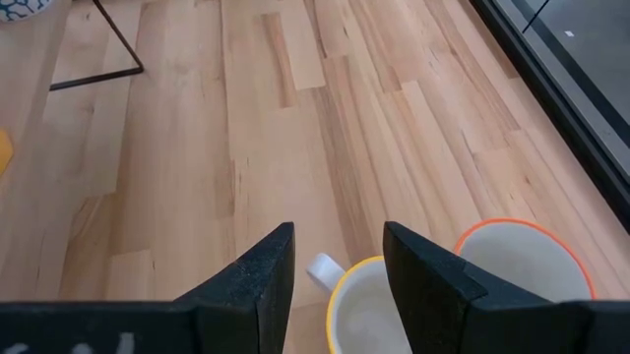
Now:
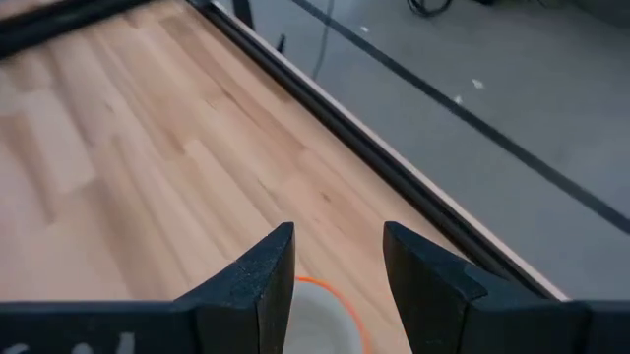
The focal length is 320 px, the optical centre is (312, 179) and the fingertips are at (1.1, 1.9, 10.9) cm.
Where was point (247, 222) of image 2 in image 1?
[445, 173]
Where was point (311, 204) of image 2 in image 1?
[510, 179]
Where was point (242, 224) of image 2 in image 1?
[440, 173]
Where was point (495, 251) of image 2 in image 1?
out of view
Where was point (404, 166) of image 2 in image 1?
[624, 172]
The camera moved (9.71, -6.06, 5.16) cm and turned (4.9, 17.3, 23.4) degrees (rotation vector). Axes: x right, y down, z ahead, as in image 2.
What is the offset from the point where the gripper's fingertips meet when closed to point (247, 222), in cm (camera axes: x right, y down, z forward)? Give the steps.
In image 1: (445, 173)
Lens distortion: small
With the camera's turn undone = (445, 173) rotated by (-4.9, -17.3, -23.4) degrees = (337, 169)
Disparity in x = 337 - 247 = 90 px
Pixels from centre = 337 - 312 = 25 px
Depth = (focal length * move right - pixels from centre * move ahead) / disparity = (320 * 9.71 - 25 * 5.16) / 90 = (3107.2 - 129) / 90 = 2978.2 / 90 = 33.1 cm
Right of the camera = (x - centre x) * depth / focal length = (247 - 312) * 33.1 / 320 = -6.7 cm
Down from the camera = (y - centre y) * depth / focal length = (222 - 179) * 33.1 / 320 = 4.4 cm
From the fingertips = (right, down, depth) - fingertips = (-6.7, 4.4, 33.1) - (1.1, 1.9, 10.9) = (-7.8, 2.5, 22.2) cm
Would the fingertips close on that exact spot? no
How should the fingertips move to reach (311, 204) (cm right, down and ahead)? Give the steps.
In image 1: (510, 179)
Lens distortion: small
With the camera's turn undone = (510, 179) rotated by (-4.9, -17.3, -23.4) degrees = (387, 153)
Disparity in x = 387 - 311 = 76 px
Pixels from centre = 387 - 312 = 75 px
Depth = (focal length * move right - pixels from centre * move ahead) / disparity = (320 * 9.71 - 75 * 5.16) / 76 = (3107.2 - 387) / 76 = 2720.2 / 76 = 35.8 cm
Right of the camera = (x - centre x) * depth / focal length = (311 - 312) * 35.8 / 320 = -0.1 cm
Down from the camera = (y - centre y) * depth / focal length = (204 - 179) * 35.8 / 320 = 2.8 cm
From the fingertips = (right, down, depth) - fingertips = (-0.1, 2.8, 35.8) - (1.1, 1.9, 10.9) = (-1.2, 0.9, 24.9) cm
Would the fingertips close on that exact spot? no
